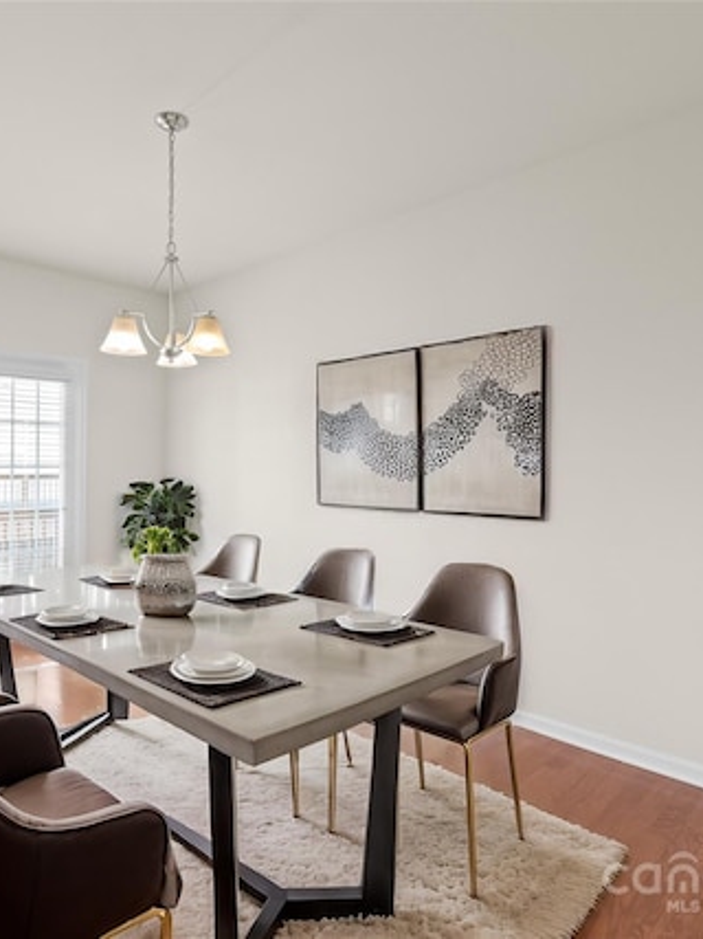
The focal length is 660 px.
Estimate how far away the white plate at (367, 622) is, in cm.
210.7
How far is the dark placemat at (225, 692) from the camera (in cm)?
153.9
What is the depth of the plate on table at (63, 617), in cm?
210.2
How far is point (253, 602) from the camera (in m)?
2.586
